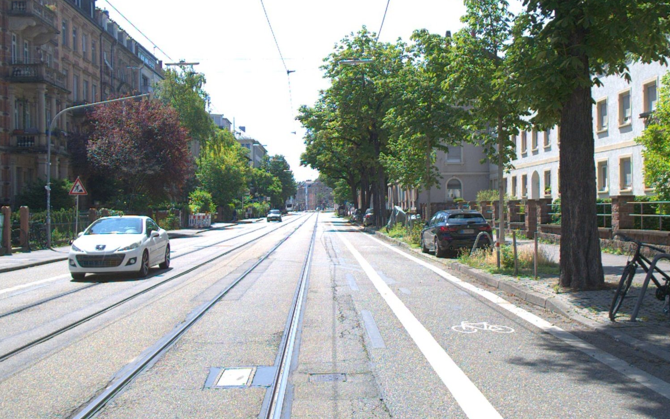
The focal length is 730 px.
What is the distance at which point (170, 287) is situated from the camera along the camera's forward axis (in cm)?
1364

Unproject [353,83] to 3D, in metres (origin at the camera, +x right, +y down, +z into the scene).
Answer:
(1.33, -8.77, 53.03)

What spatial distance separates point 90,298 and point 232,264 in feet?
23.5

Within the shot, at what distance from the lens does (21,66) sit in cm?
4074

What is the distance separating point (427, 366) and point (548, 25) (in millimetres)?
7206

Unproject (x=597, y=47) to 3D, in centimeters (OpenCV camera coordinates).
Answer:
(415, -243, 1143)

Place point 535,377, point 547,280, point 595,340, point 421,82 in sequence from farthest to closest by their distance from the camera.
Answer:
point 421,82, point 547,280, point 595,340, point 535,377

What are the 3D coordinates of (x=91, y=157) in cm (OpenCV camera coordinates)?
(-1520, -310, 4533)

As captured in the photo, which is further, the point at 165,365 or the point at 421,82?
the point at 421,82

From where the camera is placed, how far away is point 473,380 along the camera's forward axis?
625 centimetres

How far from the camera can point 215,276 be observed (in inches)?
618

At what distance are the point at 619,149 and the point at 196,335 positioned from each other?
3121cm

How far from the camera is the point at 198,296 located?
1223 centimetres

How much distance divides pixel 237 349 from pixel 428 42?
12672 mm

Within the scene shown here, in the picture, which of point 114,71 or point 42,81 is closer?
point 42,81

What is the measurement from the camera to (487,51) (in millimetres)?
18690

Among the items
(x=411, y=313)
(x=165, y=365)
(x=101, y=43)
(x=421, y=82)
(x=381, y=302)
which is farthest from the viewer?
(x=101, y=43)

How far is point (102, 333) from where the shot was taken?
8539 millimetres

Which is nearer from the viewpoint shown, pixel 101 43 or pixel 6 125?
pixel 6 125

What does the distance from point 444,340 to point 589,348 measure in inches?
60.4

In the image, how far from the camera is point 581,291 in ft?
37.2

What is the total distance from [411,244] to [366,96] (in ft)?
77.9

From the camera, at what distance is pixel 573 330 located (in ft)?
28.9
